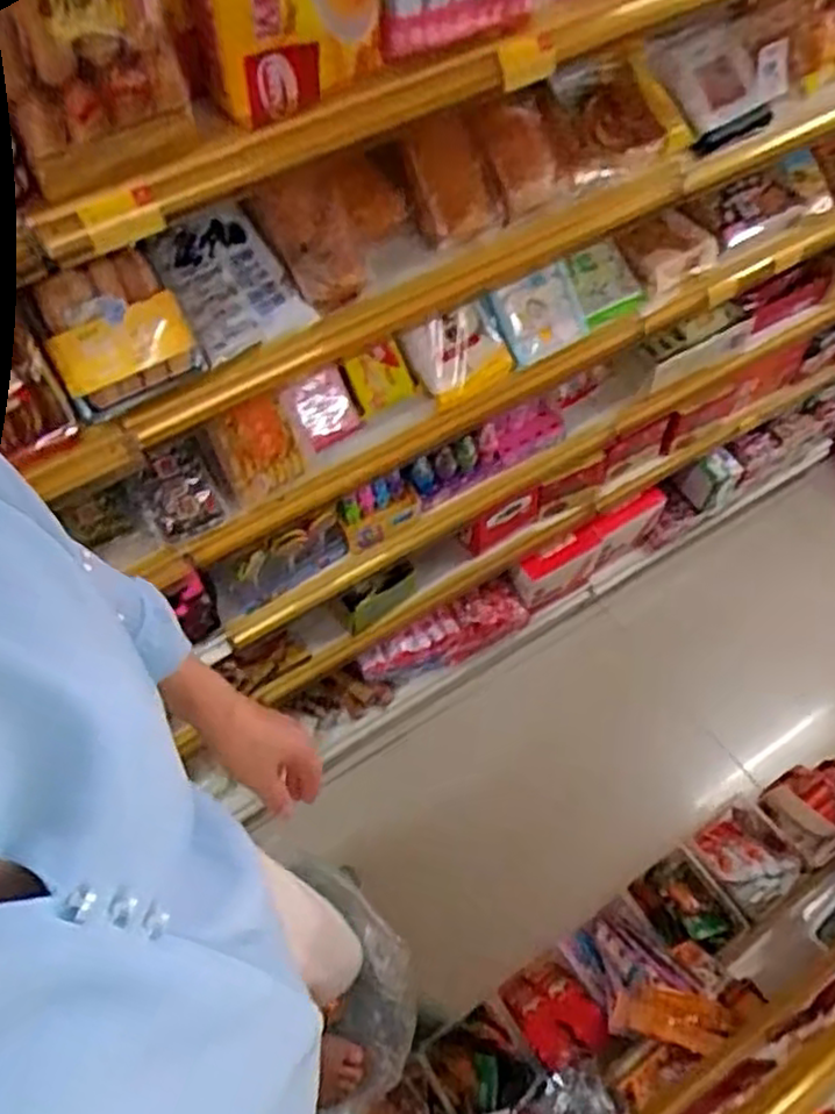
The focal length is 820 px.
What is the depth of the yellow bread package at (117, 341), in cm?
84.0
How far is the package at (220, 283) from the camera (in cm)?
91.3
